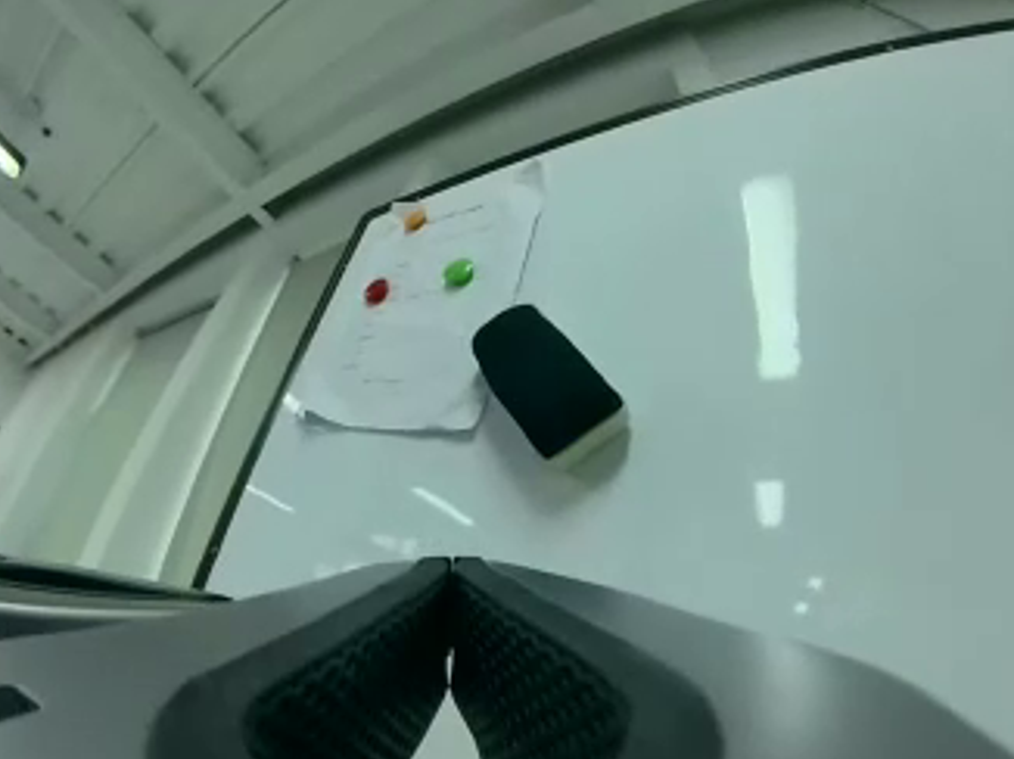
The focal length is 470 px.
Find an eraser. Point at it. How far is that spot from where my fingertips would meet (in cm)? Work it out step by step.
Where the fingertips would meet: at (425, 541), depth ≈ 10.7 cm
Eraser: at (548, 374), depth ≈ 25.9 cm
Ahead = object depth - fingertip depth = 25.9 - 10.7 = 15.2 cm
Right of the fingertips ≈ 6.0 cm
Down from the fingertips ≈ -2.3 cm
Straight-line distance = √(ahead² + right² + down²) = √(15.2² + 6.0² + (-2.3)²) = 16.5 cm
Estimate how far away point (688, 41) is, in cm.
116.6
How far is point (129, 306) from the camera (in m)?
2.91
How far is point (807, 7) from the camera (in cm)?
101.9
